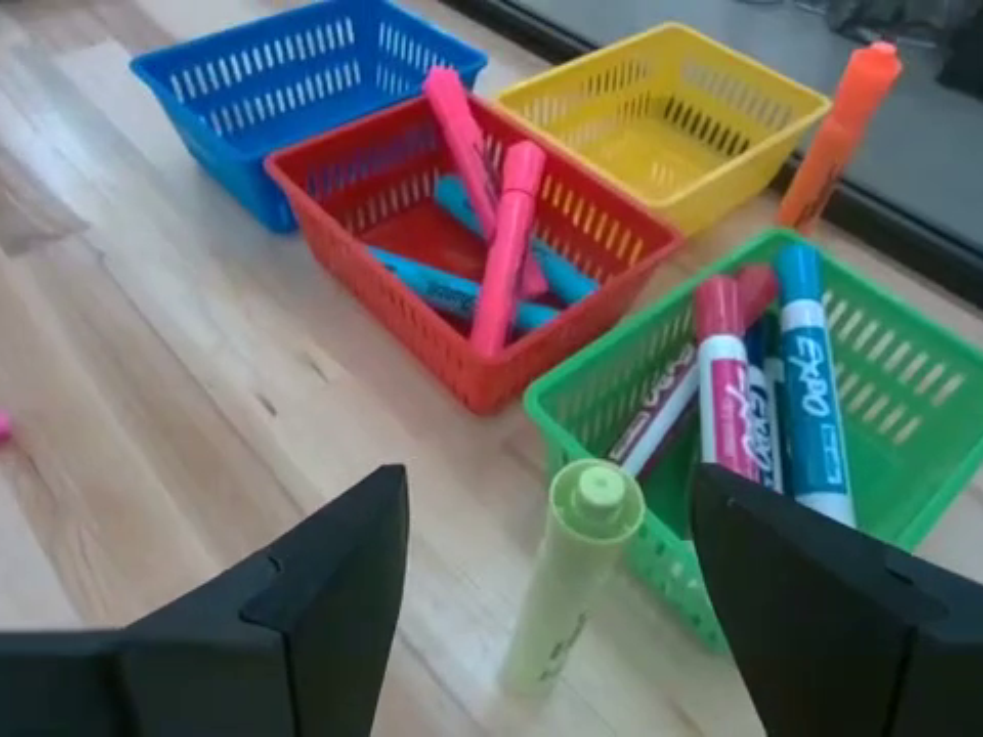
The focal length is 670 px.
Which direction should the yellow-green marker seen at (560, 574) be nudged, left or right, to bring it sideways toward the orange marker seen at (836, 134) in the picture?
Answer:
Right
From the camera's view, to sweep the orange marker seen at (836, 134) away from the gripper, do you sweep to the left?
Answer:
No
If the camera's far clipping plane were pulled steadily inward, which of the orange marker seen at (836, 134) or the yellow-green marker seen at (560, 574) would get clipped first?
Answer:
The orange marker
